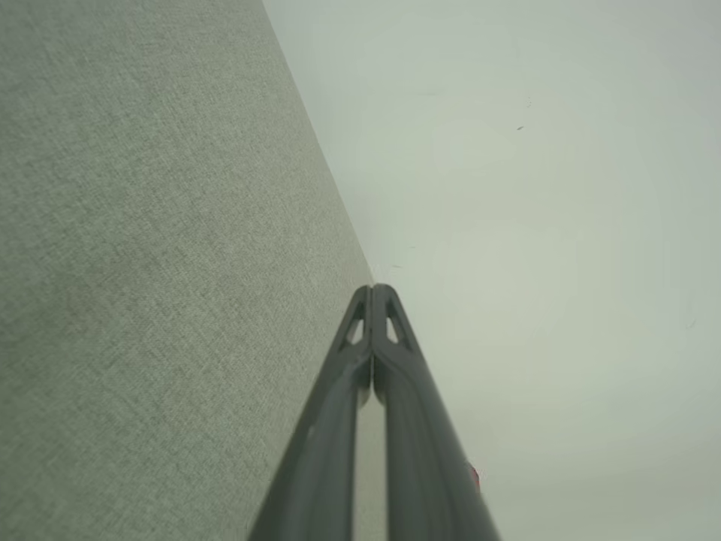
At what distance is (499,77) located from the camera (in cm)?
42.5

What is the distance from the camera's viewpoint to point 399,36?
426mm

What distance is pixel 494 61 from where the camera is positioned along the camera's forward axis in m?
0.420

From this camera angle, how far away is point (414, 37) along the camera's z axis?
423mm

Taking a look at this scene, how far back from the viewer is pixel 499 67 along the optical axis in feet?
1.383

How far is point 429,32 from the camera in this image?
420 mm

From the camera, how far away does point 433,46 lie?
42.2 centimetres

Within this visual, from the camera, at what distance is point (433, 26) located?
1.375 feet

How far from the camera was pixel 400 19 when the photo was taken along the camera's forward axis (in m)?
0.423

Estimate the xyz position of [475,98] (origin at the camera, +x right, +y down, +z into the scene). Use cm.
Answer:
(13.7, -20.4, 43.5)
